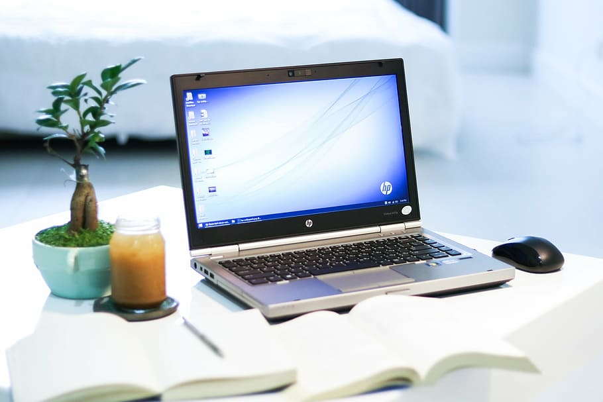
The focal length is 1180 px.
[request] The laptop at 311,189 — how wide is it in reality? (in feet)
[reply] 1.2 feet
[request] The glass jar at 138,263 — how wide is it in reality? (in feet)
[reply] 0.2 feet
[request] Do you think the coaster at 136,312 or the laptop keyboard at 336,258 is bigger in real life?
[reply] The laptop keyboard
